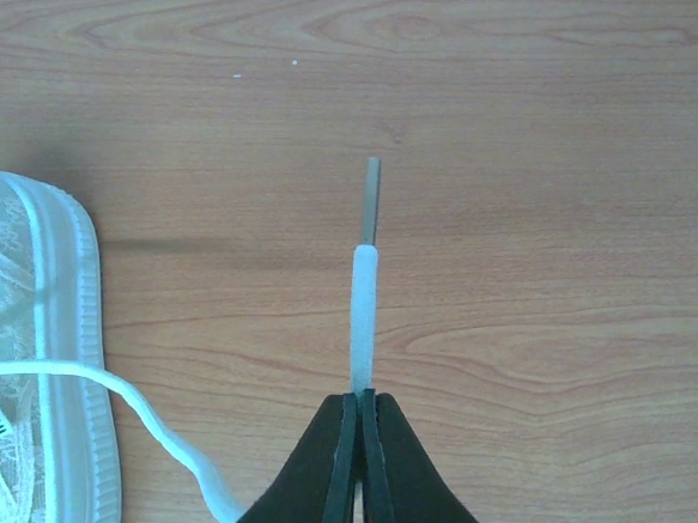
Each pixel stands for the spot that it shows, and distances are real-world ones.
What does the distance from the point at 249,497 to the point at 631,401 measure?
0.201 m

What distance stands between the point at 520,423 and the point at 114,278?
230mm

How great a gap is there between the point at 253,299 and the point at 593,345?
183 millimetres

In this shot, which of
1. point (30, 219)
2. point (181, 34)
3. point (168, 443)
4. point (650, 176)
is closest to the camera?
point (30, 219)

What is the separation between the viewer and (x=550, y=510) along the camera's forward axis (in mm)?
232

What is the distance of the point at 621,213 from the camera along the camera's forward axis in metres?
0.260

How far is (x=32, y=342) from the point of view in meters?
0.208

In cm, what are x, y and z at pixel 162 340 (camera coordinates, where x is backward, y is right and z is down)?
(-25.1, -10.0, 4.2)

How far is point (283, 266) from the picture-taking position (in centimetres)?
25.8

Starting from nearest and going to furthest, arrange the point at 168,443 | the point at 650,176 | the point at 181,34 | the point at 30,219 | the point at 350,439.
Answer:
the point at 350,439
the point at 30,219
the point at 168,443
the point at 650,176
the point at 181,34

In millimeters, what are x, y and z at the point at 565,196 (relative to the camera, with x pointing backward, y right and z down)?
(-262, 122, -37)

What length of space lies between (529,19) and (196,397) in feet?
0.966

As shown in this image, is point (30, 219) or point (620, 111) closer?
point (30, 219)

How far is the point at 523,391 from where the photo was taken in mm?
243

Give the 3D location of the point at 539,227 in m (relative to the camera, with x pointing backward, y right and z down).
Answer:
(-0.259, 0.106, -0.019)

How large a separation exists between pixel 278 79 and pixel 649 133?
221mm

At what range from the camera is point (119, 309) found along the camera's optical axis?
25.5 centimetres

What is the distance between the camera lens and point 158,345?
251 millimetres

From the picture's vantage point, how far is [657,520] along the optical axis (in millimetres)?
231

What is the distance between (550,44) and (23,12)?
1.083 feet

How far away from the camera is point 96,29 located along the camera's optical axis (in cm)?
28.9
